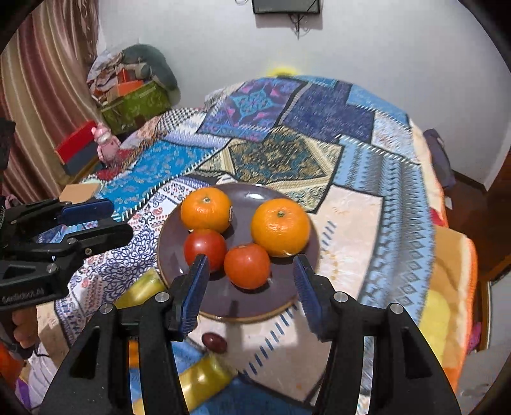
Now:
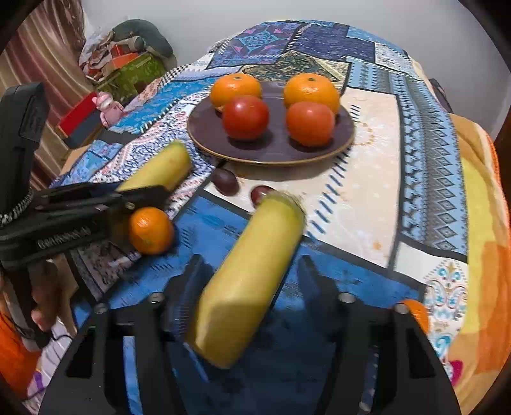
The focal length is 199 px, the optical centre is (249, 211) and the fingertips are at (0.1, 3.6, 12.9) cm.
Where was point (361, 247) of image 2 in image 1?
[285, 386]
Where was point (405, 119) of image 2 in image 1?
[380, 248]
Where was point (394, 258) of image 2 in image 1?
[312, 395]
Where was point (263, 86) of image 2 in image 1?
[236, 197]
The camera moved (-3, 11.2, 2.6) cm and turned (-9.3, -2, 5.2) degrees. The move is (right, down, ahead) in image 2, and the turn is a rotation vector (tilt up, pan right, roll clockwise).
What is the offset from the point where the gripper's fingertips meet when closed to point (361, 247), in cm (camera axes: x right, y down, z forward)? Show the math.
Same point in image 1: (285, 386)
Lens distortion: too large to triangulate
Depth ≈ 12.6 cm
Right of the camera ≈ 8.1 cm
Down from the camera ≈ 2.6 cm
Offset = (right, down, depth) - fingertips = (8.1, 2.6, 12.6) - (0.1, 3.6, 12.9) = (8.0, -1.0, -0.3) cm
Is that point where the fingertips would close? no
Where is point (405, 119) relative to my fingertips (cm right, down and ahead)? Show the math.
Same point in image 1: (380, 248)
Lens distortion: too large to triangulate
Depth ≈ 17.0 cm
Right of the camera ≈ 19.6 cm
Down from the camera ≈ -11.5 cm
Offset = (right, down, depth) - fingertips = (19.6, -11.5, 17.0) - (0.1, 3.6, 12.9) = (19.5, -15.1, 4.1) cm
Is that point where the fingertips would close? no
